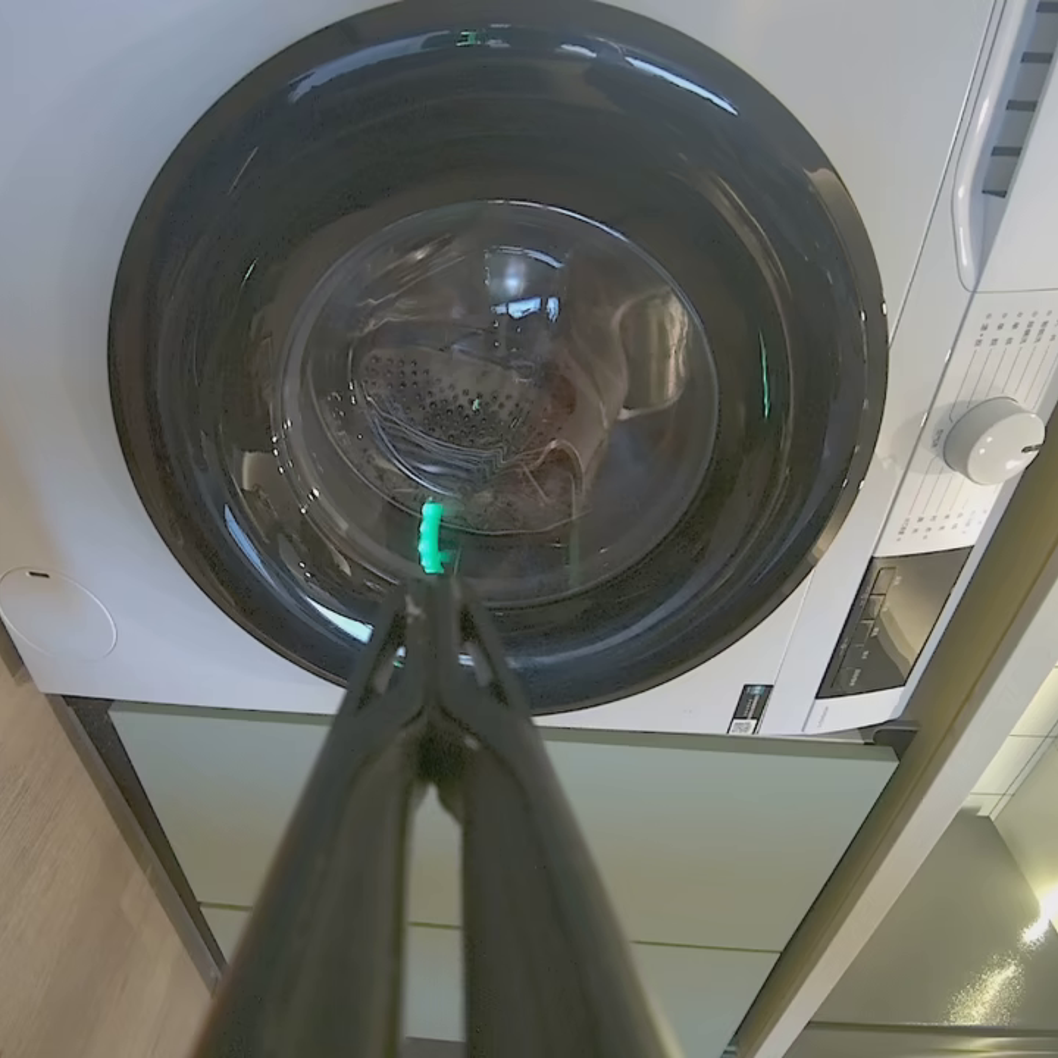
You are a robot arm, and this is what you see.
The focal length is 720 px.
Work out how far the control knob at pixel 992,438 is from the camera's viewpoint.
It's about 42.1 cm away.
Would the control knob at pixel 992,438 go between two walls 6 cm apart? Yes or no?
yes
